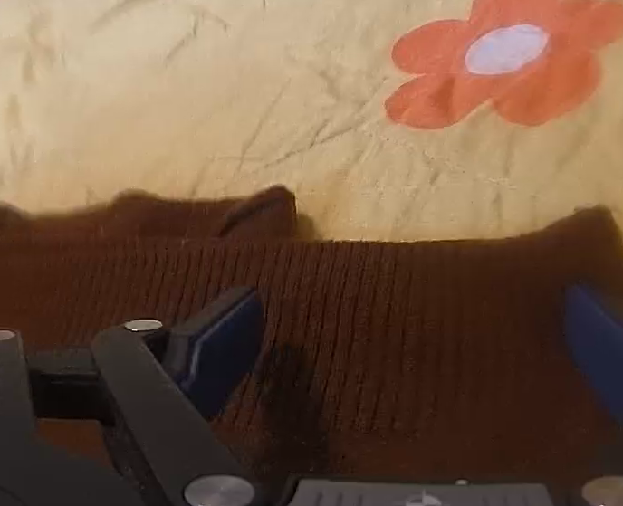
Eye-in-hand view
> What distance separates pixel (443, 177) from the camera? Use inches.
Approx. 8.1 in
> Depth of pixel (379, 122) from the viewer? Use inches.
Approx. 9.4 in
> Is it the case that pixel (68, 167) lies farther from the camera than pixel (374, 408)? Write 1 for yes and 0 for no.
1
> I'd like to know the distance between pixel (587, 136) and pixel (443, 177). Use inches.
Approx. 1.8 in
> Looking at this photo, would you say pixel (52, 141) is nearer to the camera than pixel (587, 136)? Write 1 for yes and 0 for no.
0
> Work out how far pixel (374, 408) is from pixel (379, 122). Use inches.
Approx. 5.0 in
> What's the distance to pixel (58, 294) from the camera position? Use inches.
Approx. 8.0 in
